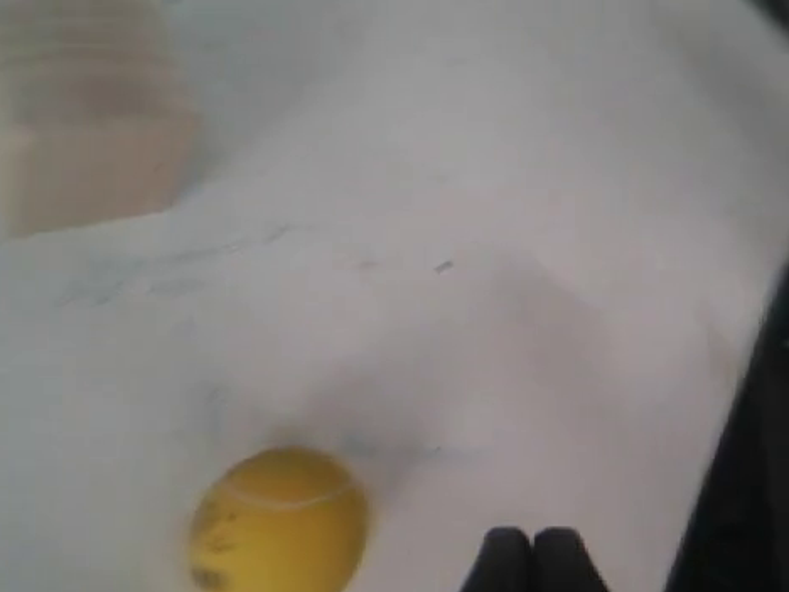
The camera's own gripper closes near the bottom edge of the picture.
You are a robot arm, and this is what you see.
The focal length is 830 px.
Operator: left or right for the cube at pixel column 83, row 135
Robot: left
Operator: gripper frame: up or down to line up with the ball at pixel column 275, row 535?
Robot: down
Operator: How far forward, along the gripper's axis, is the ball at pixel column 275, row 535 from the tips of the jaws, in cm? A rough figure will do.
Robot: 13
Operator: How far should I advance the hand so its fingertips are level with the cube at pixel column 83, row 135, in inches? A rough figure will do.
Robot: 8
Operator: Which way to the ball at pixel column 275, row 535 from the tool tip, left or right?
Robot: left
